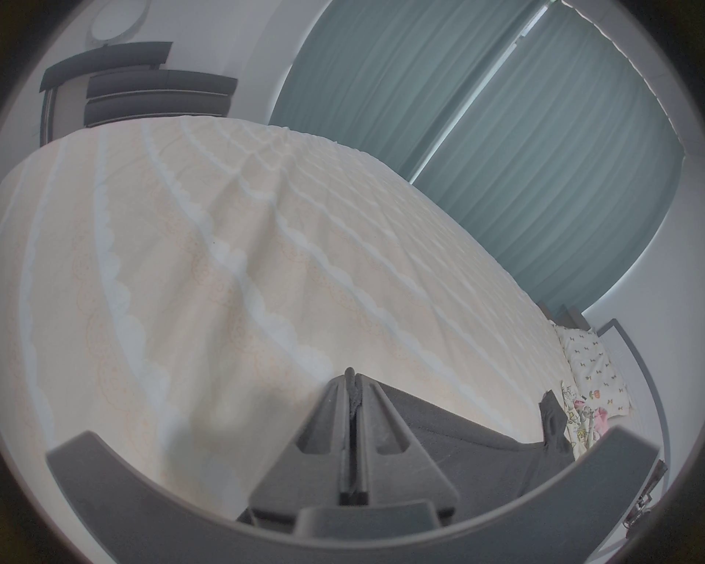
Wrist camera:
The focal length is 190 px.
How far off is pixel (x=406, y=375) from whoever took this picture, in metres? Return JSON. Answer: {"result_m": 0.136}
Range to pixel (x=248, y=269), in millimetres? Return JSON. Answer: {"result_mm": 121}
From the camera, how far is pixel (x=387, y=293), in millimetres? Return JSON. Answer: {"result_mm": 190}
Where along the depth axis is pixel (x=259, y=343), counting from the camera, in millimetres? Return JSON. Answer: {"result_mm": 99}
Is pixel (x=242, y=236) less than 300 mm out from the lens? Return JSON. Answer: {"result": true}
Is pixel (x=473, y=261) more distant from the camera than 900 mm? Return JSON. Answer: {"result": false}
